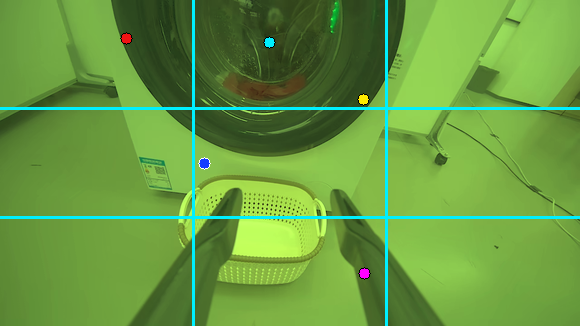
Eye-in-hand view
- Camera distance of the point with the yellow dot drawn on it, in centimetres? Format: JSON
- {"result_cm": 41.6}
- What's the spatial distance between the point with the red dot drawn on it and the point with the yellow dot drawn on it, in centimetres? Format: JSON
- {"result_cm": 43.8}
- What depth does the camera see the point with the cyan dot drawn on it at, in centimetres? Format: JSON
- {"result_cm": 45.0}
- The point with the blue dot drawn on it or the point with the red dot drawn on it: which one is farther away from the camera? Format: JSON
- {"result": "point with the blue dot drawn on it"}
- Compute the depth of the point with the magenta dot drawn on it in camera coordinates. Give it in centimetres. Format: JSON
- {"result_cm": 6.6}
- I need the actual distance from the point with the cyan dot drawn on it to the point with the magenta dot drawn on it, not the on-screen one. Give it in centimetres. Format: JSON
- {"result_cm": 49.3}
